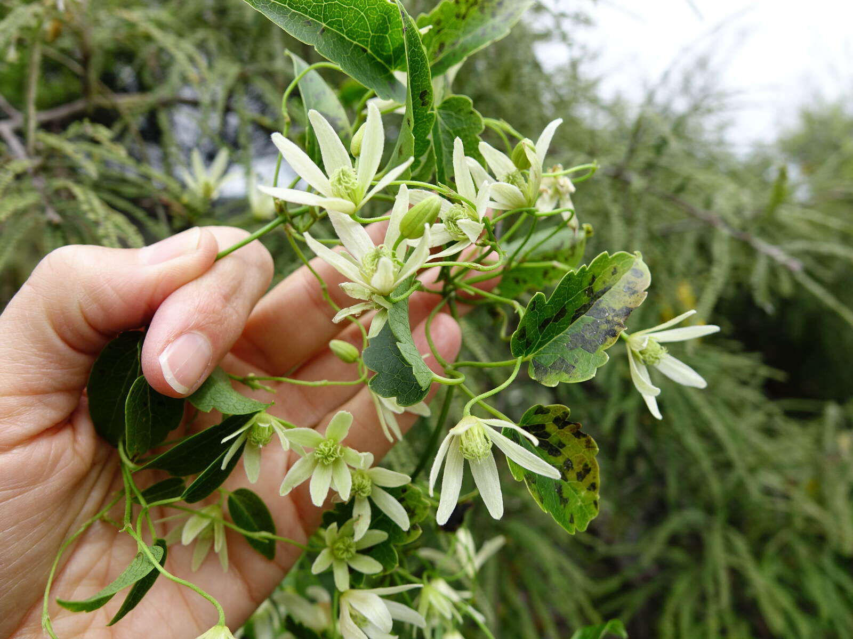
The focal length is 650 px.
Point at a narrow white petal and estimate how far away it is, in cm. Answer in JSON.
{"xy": [371, 147], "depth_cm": 13.3}
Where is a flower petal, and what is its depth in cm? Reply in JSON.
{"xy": [329, 144], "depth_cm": 13.6}
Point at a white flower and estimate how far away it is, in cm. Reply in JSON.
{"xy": [337, 167], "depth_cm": 13.7}
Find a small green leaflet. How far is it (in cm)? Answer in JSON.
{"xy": [580, 318], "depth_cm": 13.3}
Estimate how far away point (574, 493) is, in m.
0.136
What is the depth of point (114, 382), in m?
0.161
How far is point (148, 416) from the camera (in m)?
0.150
